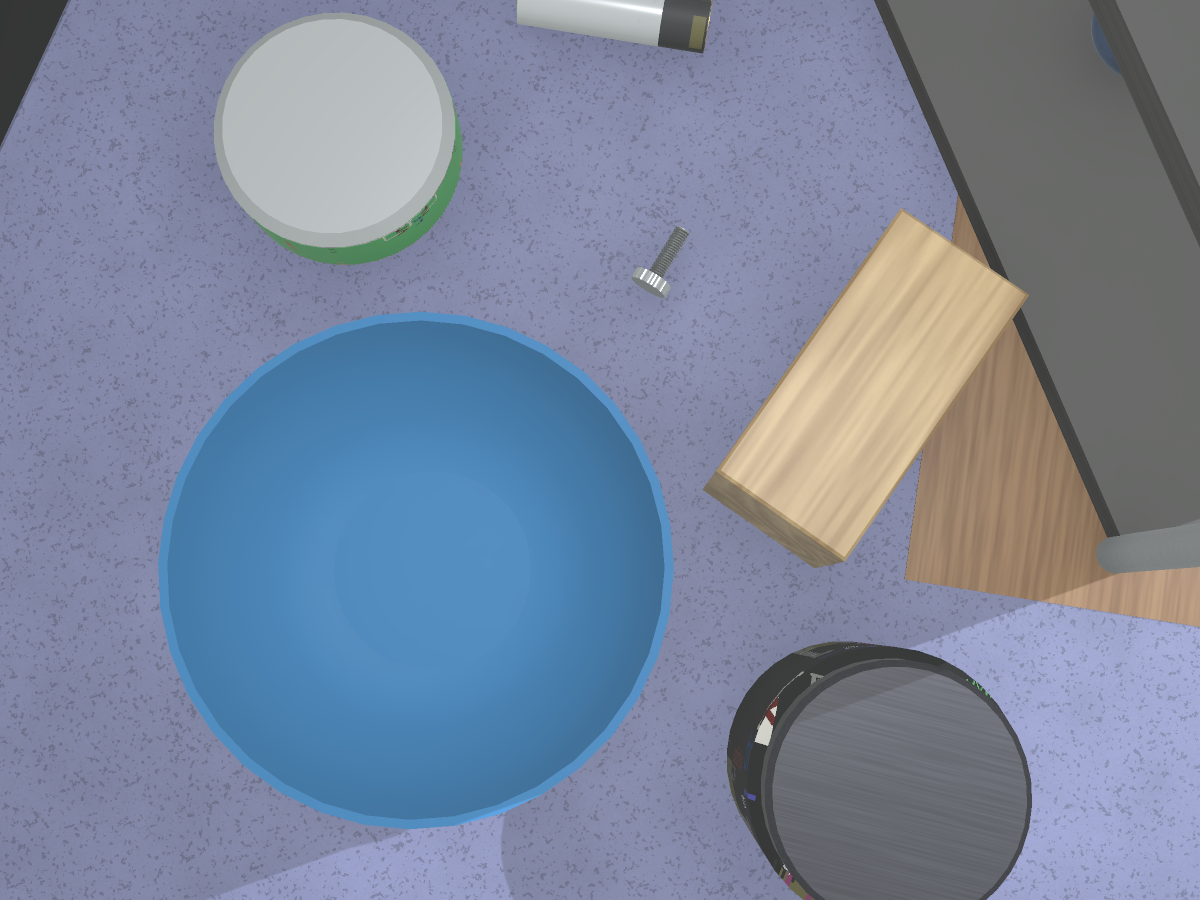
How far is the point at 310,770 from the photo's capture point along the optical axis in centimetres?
49.8

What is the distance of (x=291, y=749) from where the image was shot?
0.502 m

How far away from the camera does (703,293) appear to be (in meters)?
0.554

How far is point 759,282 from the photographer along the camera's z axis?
554mm

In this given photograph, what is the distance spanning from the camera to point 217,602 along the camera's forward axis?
51.3cm

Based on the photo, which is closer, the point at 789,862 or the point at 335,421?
the point at 789,862

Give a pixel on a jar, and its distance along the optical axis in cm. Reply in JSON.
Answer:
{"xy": [879, 776], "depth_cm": 42.9}

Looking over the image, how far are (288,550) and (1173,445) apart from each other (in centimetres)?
31.5

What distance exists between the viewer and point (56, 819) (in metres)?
0.535

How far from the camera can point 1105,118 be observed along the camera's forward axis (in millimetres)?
545

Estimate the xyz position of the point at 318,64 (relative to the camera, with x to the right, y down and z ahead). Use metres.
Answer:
(-0.099, -0.135, 0.528)

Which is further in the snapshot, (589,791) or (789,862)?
(589,791)

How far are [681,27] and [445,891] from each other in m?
0.320

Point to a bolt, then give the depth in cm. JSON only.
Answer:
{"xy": [661, 265], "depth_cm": 54.5}

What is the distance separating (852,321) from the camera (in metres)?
0.477

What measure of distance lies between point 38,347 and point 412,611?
0.169 metres

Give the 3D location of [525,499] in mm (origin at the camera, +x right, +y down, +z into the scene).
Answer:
(-27, 18, 541)

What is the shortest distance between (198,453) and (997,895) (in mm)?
315
